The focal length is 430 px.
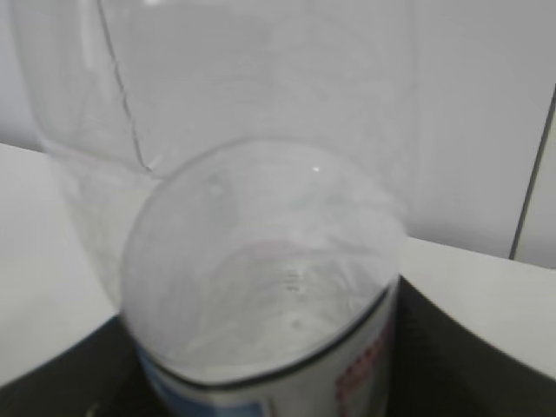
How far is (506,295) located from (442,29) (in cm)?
19.9

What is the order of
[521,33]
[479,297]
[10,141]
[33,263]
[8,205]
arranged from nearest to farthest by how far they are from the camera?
[521,33] → [479,297] → [33,263] → [8,205] → [10,141]

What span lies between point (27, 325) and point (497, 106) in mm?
393

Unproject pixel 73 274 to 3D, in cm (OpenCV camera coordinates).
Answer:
(-18.7, 7.4, 39.0)

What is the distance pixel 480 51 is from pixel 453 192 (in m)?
0.12

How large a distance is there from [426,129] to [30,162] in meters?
0.53

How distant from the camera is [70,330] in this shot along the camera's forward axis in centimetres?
33.3

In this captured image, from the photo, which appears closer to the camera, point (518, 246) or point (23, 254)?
point (518, 246)

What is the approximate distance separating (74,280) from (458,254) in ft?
1.10

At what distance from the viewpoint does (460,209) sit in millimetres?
360

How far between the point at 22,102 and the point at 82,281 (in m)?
0.32

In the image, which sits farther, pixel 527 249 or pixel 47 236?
pixel 47 236

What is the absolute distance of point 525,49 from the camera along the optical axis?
27.6cm

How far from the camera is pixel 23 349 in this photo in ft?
1.05

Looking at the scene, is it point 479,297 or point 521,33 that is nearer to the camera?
point 521,33

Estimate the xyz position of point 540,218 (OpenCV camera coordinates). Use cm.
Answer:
(20.1, 2.0, 33.2)

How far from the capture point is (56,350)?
12.51 inches

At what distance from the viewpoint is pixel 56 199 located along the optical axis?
1.658 ft

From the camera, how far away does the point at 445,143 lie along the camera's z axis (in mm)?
334

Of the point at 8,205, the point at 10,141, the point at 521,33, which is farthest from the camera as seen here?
the point at 10,141

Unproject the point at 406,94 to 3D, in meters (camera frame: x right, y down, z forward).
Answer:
(0.096, -0.075, 0.326)

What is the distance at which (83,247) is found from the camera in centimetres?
42.0

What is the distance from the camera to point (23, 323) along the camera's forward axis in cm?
34.4
